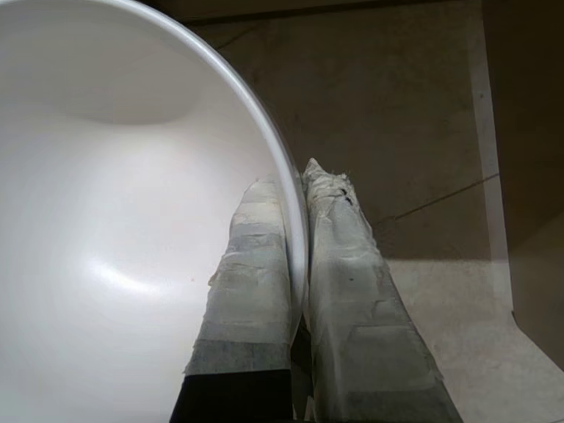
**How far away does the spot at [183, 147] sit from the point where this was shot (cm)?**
15.2 cm.

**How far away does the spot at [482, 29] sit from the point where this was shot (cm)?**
63.1 cm.

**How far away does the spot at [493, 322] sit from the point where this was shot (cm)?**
66.0 cm.

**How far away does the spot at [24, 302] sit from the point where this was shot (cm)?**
14.7 cm.

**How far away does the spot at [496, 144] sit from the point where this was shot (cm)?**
59.5 cm.

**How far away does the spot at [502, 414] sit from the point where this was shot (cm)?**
66.8 cm.

